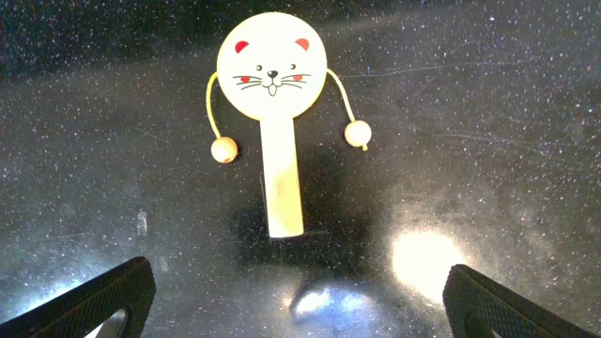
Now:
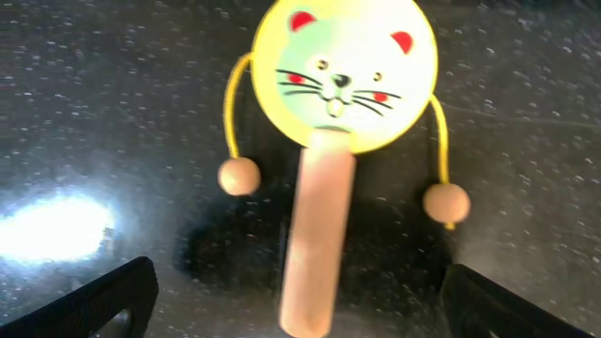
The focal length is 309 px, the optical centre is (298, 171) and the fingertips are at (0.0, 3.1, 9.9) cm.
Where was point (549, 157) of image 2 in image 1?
[415, 92]
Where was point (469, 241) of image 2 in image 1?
[384, 158]
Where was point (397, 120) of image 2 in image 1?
[312, 90]
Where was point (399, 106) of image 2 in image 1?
[310, 80]
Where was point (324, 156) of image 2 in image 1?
[272, 121]
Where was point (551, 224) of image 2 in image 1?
[431, 133]
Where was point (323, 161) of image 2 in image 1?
[271, 122]
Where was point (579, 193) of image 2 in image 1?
[440, 110]
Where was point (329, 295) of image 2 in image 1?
[296, 208]
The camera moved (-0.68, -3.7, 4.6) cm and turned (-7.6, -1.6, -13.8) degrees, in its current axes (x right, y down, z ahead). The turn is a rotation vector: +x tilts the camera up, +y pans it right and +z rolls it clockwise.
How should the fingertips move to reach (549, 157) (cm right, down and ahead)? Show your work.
In image 1: (415, 92)
Lens distortion: small
Corrected for the turn = (415, 92) rotated by (7.6, 1.6, 13.8) degrees = (451, 79)
Disparity in x = 451 - 549 = -98 px
Pixels from centre = 451 - 298 = 153 px
Depth = (focal length · move right - pixels from centre · move ahead) / disparity = (309 · (-0.68) - 153 · 4.6) / (-98) = (-210.12 - 703.8) / (-98) = -913.92 / (-98) = 9.3 cm
Right of the camera = (x - centre x) · depth / focal length = (549 - 298) · 9.3 / 309 = 7.6 cm
Down from the camera = (y - centre y) · depth / focal length = (157 - 171) · 9.3 / 309 = -0.4 cm
From the fingertips = (right, down, depth) - fingertips = (7.6, -0.4, 9.3) - (0.0, 3.1, 9.9) = (7.6, -3.5, -0.6) cm
Would closing now pinch that exact spot? no
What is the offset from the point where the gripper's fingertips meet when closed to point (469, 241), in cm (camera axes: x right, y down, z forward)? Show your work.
In image 1: (384, 158)
Lens distortion: small
Corrected for the turn = (384, 158) rotated by (7.6, 1.6, 13.8) degrees = (400, 139)
Disparity in y = 139 - 241 = -102 px
Pixels from centre = 139 - 171 = -32 px
Depth = (focal length · move down - pixels from centre · move ahead) / disparity = (309 · (-3.7) - (-32) · 4.6) / (-102) = (-1143.3 - (-147.2)) / (-102) = -996.1 / (-102) = 9.8 cm
Right of the camera = (x - centre x) · depth / focal length = (469 - 298) · 9.8 / 309 = 5.4 cm
Down from the camera = (y - centre y) · depth / focal length = (241 - 171) · 9.8 / 309 = 2.2 cm
From the fingertips = (right, down, depth) - fingertips = (5.4, 2.2, 9.8) - (0.0, 3.1, 9.9) = (5.4, -0.9, -0.1) cm
Would closing now pinch that exact spot? no
